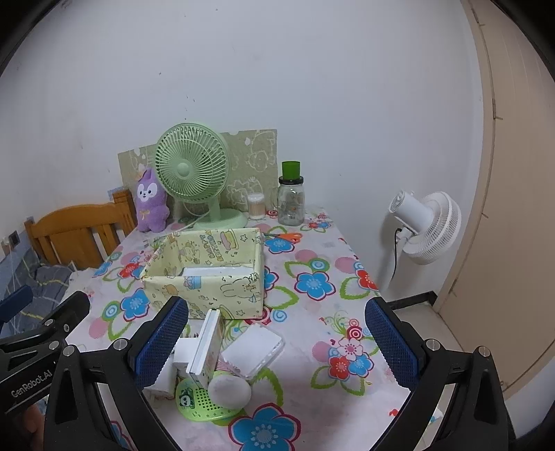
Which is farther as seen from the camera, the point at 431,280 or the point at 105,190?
the point at 431,280

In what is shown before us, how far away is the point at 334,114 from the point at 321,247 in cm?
45.4

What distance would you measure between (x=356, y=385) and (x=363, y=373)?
2.2cm

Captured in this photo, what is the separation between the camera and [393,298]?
3.597ft

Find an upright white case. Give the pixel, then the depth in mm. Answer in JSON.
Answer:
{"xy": [206, 349], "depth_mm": 238}

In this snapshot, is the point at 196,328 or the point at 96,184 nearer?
the point at 196,328

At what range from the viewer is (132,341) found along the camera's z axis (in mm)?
64

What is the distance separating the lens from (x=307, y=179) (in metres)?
0.72

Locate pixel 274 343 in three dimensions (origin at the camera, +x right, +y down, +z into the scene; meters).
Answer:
(-0.002, 0.149, 0.274)

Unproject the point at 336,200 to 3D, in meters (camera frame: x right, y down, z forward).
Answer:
(0.225, -0.140, 0.769)

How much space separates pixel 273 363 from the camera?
268mm

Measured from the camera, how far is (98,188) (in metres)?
0.64

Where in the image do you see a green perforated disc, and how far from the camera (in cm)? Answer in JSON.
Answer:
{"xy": [197, 399], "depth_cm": 20.5}

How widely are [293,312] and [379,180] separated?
64.2 cm

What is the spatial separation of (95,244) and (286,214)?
0.90 metres

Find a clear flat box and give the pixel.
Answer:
[253,350]

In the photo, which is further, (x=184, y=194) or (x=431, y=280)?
(x=431, y=280)

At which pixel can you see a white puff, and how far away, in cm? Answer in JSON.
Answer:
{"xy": [230, 390], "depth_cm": 20.7}

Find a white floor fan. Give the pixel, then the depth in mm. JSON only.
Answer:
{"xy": [428, 227], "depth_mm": 610}

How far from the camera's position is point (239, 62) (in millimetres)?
503

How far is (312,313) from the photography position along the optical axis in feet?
1.14

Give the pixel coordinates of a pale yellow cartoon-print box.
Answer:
(207,274)

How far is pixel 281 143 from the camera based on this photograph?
0.66 metres
